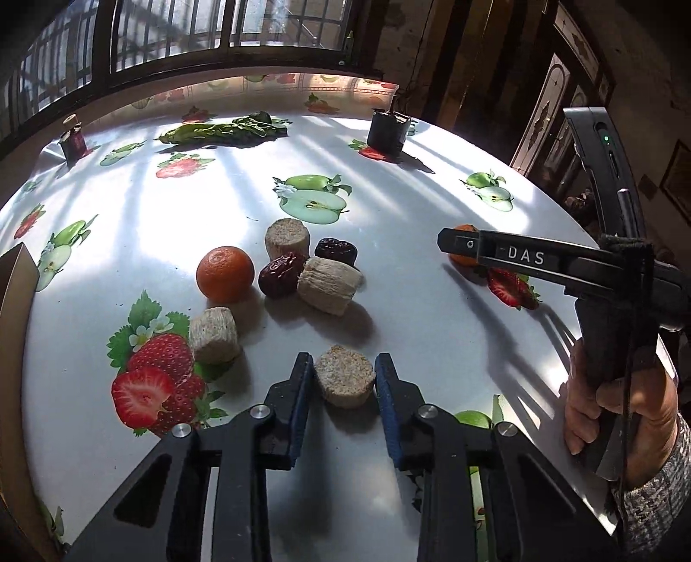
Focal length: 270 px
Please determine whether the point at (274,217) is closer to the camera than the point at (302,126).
Yes.
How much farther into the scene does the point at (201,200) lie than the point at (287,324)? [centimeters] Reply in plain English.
About 5.8 centimetres.
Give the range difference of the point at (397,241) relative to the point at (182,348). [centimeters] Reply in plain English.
Estimated 8.6 centimetres.
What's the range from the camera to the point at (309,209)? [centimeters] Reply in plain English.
That's 20.9 centimetres.
